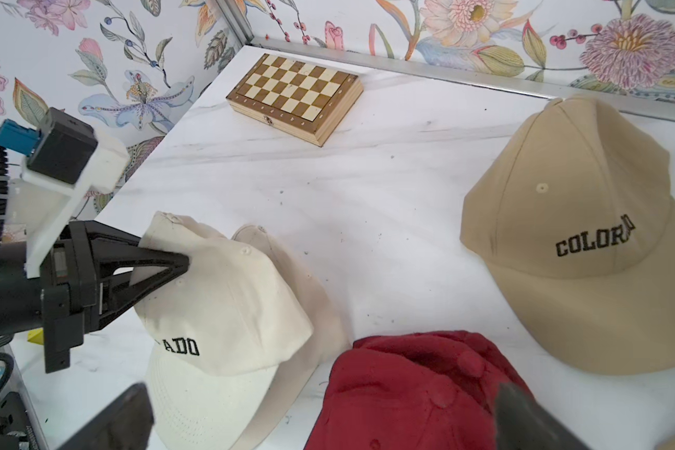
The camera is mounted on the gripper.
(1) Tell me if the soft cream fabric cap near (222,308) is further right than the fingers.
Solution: No
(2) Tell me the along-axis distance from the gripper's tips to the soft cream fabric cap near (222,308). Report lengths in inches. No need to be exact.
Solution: 6
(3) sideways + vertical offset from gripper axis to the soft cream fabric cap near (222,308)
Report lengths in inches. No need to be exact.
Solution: 3 to the left, 4 down
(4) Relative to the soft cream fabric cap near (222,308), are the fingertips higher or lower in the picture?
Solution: Lower
